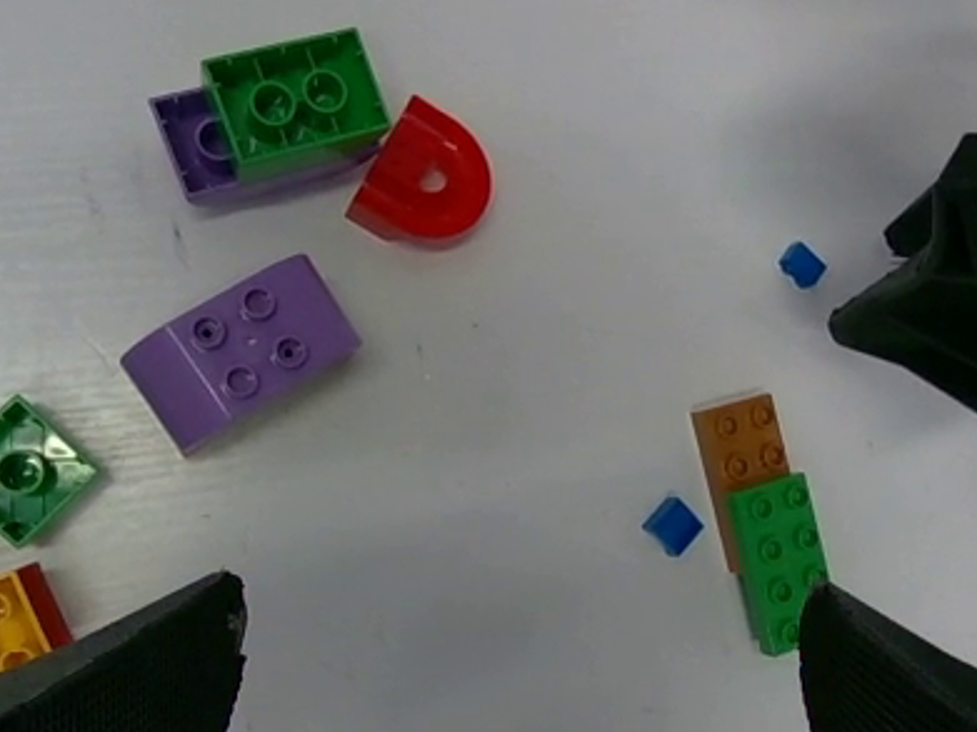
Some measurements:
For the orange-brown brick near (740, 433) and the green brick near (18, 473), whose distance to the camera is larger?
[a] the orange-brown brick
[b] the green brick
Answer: [a] the orange-brown brick
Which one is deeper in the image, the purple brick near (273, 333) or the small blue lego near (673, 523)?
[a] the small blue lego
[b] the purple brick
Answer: [a] the small blue lego
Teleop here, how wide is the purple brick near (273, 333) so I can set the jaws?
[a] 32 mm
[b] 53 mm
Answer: [a] 32 mm
